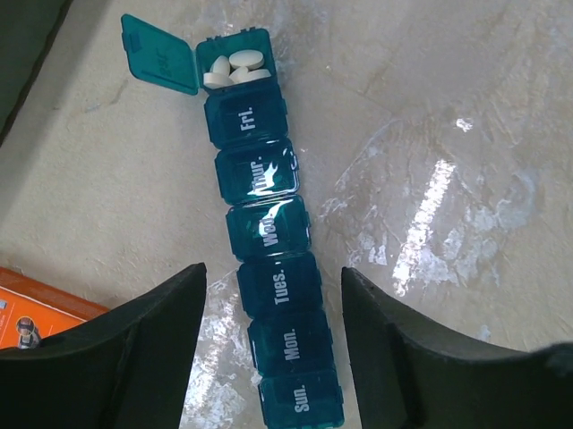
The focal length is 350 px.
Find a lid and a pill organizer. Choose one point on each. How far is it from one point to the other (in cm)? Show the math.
Lid: at (159, 58), depth ≈ 15.6 cm
Pill organizer: at (245, 106), depth ≈ 17.3 cm
Difference across the image ≈ 4.0 cm
Depth difference = 17.3 - 15.6 = 1.7 cm
Distance = sqrt(difference across the image^2 + depth difference^2) = sqrt(4.0^2 + 1.7^2) = 4.3 cm
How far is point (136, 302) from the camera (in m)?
0.101
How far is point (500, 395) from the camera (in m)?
0.044
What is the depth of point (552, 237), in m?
0.183
